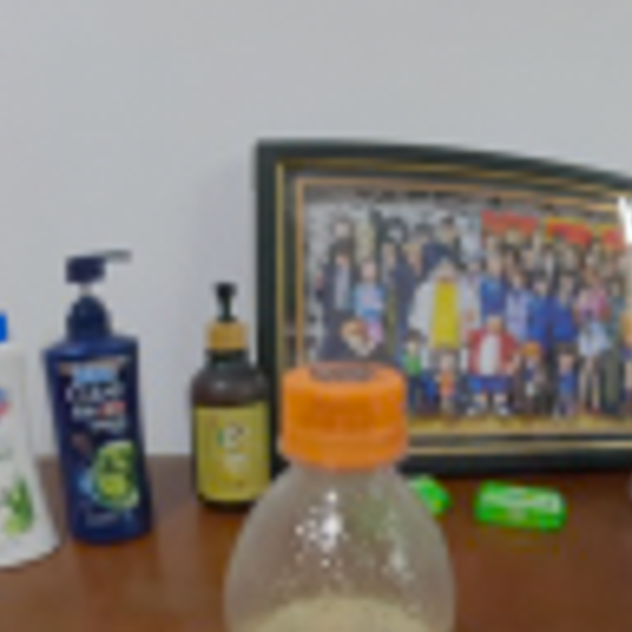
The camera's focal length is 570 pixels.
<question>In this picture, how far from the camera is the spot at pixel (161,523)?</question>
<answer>That's 19.2 inches.</answer>
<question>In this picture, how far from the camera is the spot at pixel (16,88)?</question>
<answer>That's 23.8 inches.</answer>
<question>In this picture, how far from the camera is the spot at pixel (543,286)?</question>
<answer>That's 24.1 inches.</answer>
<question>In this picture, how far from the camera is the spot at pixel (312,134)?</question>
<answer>That's 25.3 inches.</answer>
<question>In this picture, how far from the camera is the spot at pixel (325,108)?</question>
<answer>That's 25.3 inches.</answer>
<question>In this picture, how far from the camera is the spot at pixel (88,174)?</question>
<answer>That's 24.6 inches.</answer>
